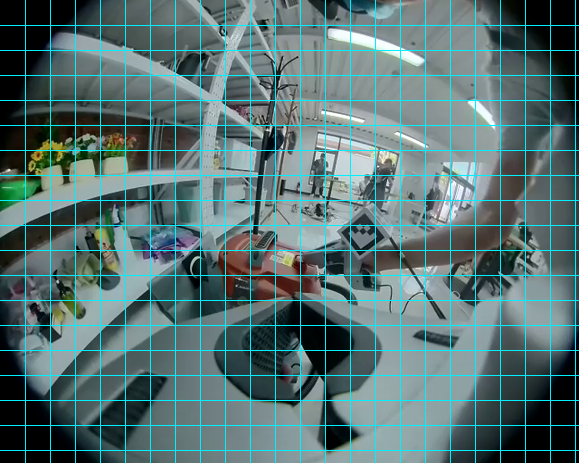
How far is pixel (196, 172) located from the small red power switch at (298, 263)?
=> approximately 69.8 centimetres
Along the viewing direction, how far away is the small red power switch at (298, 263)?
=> approximately 33.6 centimetres
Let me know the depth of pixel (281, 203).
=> approximately 293.7 centimetres
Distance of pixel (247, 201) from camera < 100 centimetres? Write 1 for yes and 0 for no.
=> 0
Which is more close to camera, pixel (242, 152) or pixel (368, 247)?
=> pixel (368, 247)
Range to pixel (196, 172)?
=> approximately 60.5 centimetres
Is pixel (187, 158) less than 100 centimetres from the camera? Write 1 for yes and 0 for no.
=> 1
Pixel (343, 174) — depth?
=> approximately 441.6 centimetres
